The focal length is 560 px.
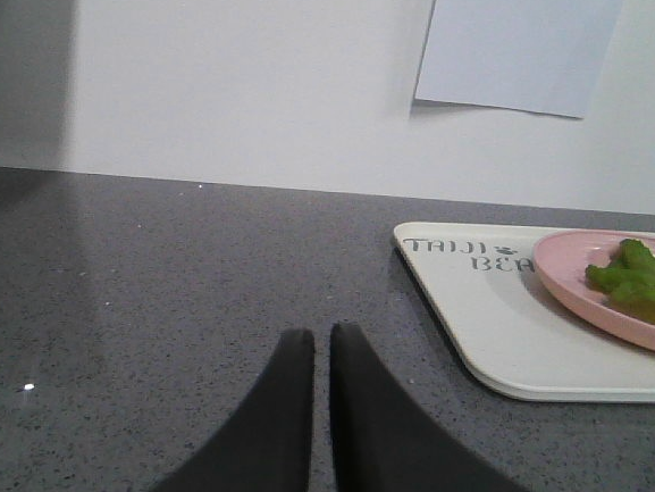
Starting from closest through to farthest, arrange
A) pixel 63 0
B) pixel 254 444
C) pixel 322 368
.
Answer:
pixel 254 444
pixel 322 368
pixel 63 0

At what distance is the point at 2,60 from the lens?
0.60 m

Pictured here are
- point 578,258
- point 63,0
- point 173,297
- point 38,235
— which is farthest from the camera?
point 63,0

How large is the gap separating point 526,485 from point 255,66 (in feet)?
1.66

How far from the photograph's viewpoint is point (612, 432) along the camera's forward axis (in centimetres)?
30.8

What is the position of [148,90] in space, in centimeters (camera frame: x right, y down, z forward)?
(-20.4, -17.7, 62.8)

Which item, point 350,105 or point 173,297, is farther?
point 350,105

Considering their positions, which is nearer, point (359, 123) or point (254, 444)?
point (254, 444)

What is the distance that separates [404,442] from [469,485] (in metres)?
0.01

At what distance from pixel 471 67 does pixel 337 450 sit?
0.60 m

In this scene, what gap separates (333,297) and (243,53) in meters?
0.34

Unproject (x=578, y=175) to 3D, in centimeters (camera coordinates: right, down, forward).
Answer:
(30.8, -8.7, 69.5)

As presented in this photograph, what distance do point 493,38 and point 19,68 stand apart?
1.719 feet

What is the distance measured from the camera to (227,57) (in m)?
0.62

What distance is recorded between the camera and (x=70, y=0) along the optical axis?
0.58 metres

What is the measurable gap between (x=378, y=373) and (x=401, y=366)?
0.836 feet

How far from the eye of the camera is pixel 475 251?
53.1 cm

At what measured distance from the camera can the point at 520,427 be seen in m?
0.30

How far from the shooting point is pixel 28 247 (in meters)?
0.45

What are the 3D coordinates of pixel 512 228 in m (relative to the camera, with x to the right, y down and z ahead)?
(0.188, -0.018, 0.575)

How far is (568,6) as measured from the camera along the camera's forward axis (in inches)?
24.05

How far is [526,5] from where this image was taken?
60.6 cm

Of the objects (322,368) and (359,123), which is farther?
(359,123)
